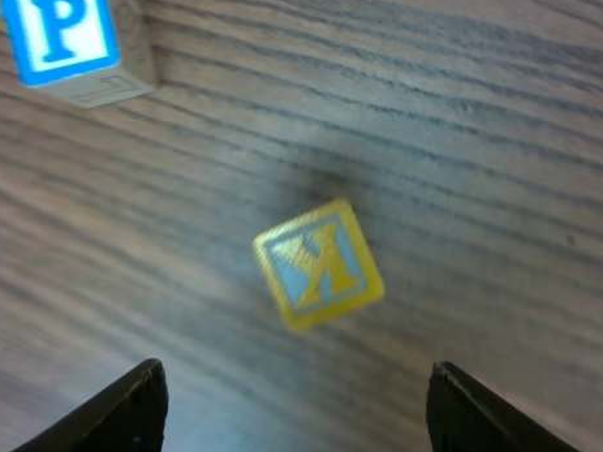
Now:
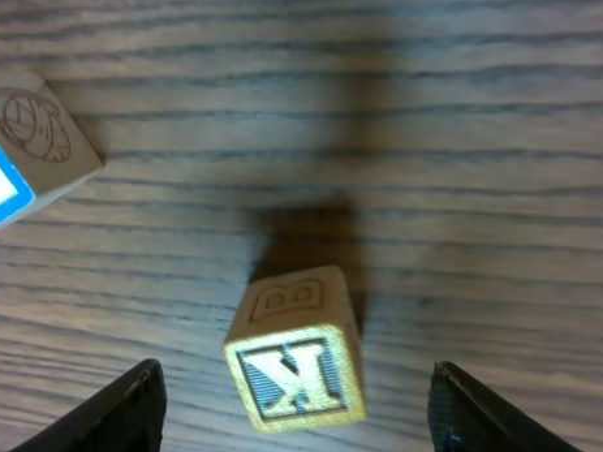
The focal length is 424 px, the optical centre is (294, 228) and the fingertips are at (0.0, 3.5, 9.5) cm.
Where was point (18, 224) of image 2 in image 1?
[65, 117]
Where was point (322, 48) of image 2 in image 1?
[351, 51]
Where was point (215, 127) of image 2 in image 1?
[256, 83]
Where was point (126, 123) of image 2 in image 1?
[190, 62]
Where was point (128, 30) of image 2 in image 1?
out of view
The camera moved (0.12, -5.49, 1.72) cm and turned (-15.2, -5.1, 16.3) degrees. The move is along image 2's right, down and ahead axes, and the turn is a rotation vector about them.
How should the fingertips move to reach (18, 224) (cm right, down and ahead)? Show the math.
Same point in image 1: (65, 117)
Lens distortion: small
With the camera's turn undone = (65, 117) rotated by (15.2, 5.1, -16.3) degrees = (55, 65)
Parallax in y = 65 - 224 = -159 px
Pixels from centre = 65 - 228 = -163 px
Depth = (focal length * move down - pixels from centre * move ahead) / parallax = (424 * (-5.49) - (-163) * 1.72) / (-159) = (-2327.76 - (-280.36)) / (-159) = -2047.4 / (-159) = 12.9 cm
Right of the camera = (x - centre x) * depth / focal length = (18 - 294) * 12.9 / 424 = -8.4 cm
Down from the camera = (y - centre y) * depth / focal length = (224 - 228) * 12.9 / 424 = -0.1 cm
From the fingertips = (right, down, depth) - fingertips = (-8.4, -0.1, 12.9) - (0.0, 3.5, 9.5) = (-8.4, -3.6, 3.4) cm
Would closing now pinch that exact spot? no
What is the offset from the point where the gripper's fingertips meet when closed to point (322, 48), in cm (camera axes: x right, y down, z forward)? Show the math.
Same point in image 1: (351, 51)
Lens distortion: small
With the camera's turn undone = (351, 51) rotated by (15.2, 5.1, -16.3) degrees = (323, -121)
Parallax in y = -121 - 48 = -169 px
Pixels from centre = -121 - 228 = -349 px
Depth = (focal length * move down - pixels from centre * move ahead) / parallax = (424 * (-5.49) - (-349) * 1.72) / (-169) = (-2327.76 - (-600.28)) / (-169) = -1727.48 / (-169) = 10.2 cm
Right of the camera = (x - centre x) * depth / focal length = (322 - 294) * 10.2 / 424 = 0.7 cm
Down from the camera = (y - centre y) * depth / focal length = (48 - 228) * 10.2 / 424 = -4.3 cm
From the fingertips = (right, down, depth) - fingertips = (0.7, -4.3, 10.2) - (0.0, 3.5, 9.5) = (0.7, -7.8, 0.7) cm
Would closing now pinch that exact spot? no
